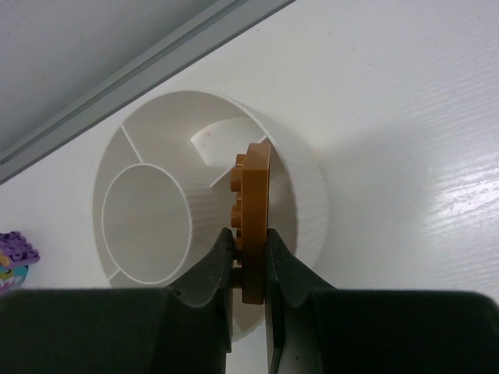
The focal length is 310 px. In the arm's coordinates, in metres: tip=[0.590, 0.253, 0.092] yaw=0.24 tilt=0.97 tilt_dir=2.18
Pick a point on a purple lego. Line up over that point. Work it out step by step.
Purple lego: at (15, 249)
Going straight down, the gripper lands at: (310, 223)
Gap right in the image ≈ -0.379 m
Gap up in the image ≈ -0.043 m
Image right, in the arm's axes = (cos(yaw), sin(yaw)) = (cos(0.24), sin(0.24)) = (0.971, 0.238)
Image up, in the arm's axes = (-sin(yaw), cos(yaw)) = (-0.238, 0.971)
Move = gap right · image right + gap up · image up = -0.379 · (0.971, 0.238) + (-0.043) · (-0.238, 0.971) = (-0.358, -0.132) m
New position = tip + move = (0.590, 0.253) + (-0.358, -0.132) = (0.232, 0.121) m
Length of the move = √((-0.358)² + (-0.132)²) = 0.382 m
Lined up to begin with (within 0.02 m)? 0.382 ≥ 0.02, so no
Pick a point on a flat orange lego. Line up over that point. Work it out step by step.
Flat orange lego: at (255, 183)
Going straight down, the gripper lands at: (310, 223)
Gap right in the image ≈ 0.020 m (as if seen from straight overhead; perspective puts the point's pixel left of the landing spot)
Gap up in the image ≈ 0.024 m
Image right, in the arm's axes = (cos(yaw), sin(yaw)) = (cos(0.24), sin(0.24)) = (0.971, 0.238)
Image up, in the arm's axes = (-sin(yaw), cos(yaw)) = (-0.238, 0.971)
Move = gap right · image right + gap up · image up = 0.020 · (0.971, 0.238) + 0.024 · (-0.238, 0.971) = (0.014, 0.028) m
New position = tip + move = (0.590, 0.253) + (0.014, 0.028) = (0.604, 0.281) m
Length of the move = √(0.014² + 0.028²) = 0.031 m
Lined up to begin with (within 0.02 m)? 0.031 ≥ 0.02, so no
